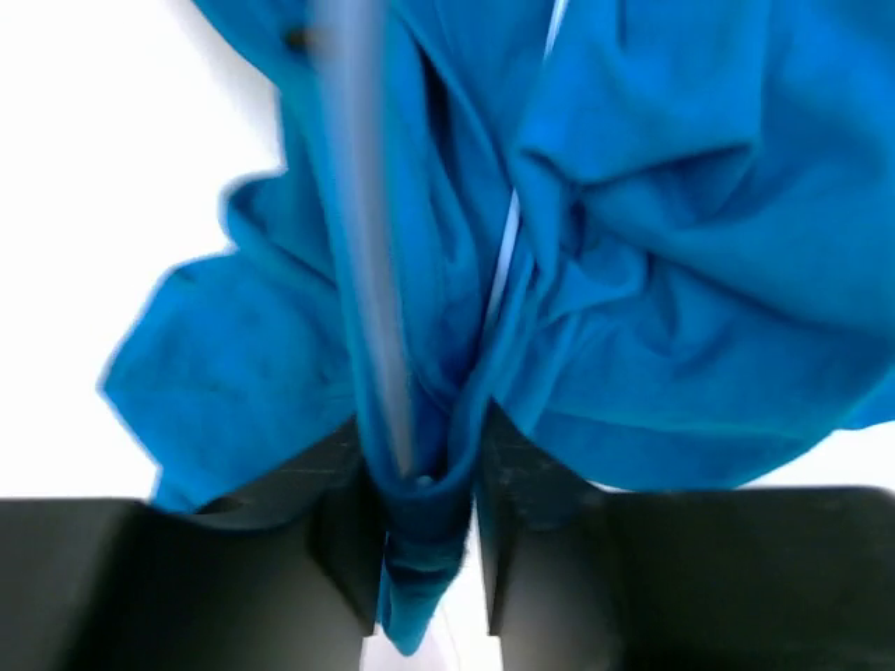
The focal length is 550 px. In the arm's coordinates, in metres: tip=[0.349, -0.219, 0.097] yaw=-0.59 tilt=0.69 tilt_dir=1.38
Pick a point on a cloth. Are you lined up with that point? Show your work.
Cloth: pixel (694, 325)
Spot straight below the gripper: (494, 336)
Error right in the picture ≈ 0.068 m
Error up in the picture ≈ 0.018 m
Picture right, in the arm's axes = (cos(yaw), sin(yaw)) = (cos(-0.59), sin(-0.59)) = (0.831, -0.556)
Picture up, in the arm's axes = (-sin(yaw), cos(yaw)) = (0.556, 0.831)
Move = error right × picture right + error up × picture up = 0.068 × (0.831, -0.556) + 0.018 × (0.556, 0.831) = (0.067, -0.023) m
New position = tip + move = (0.349, -0.219) + (0.067, -0.023) = (0.416, -0.242) m
Length of the move = √(0.067² + (-0.023)²) = 0.071 m
Lined up (within 0.02 m)? 0.071 ≥ 0.02, so no
